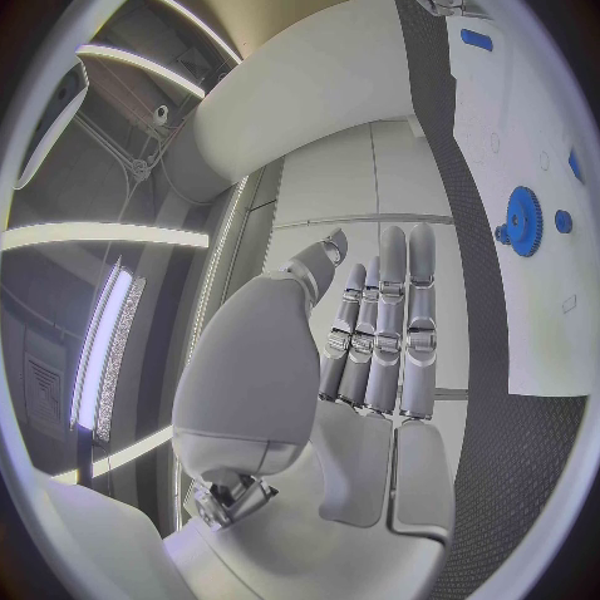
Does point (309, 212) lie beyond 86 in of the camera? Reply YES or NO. NO.
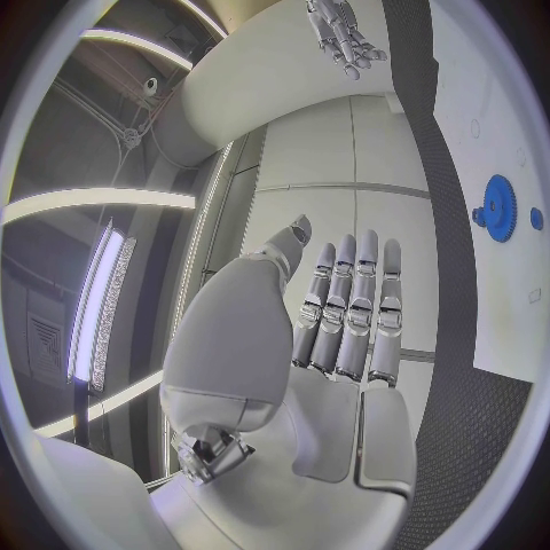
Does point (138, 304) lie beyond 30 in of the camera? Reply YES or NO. YES.
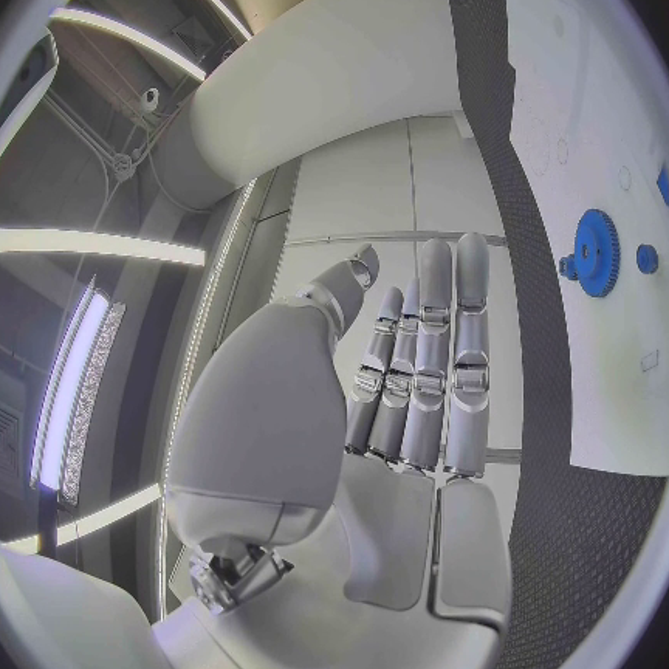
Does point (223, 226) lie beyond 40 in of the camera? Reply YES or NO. YES.
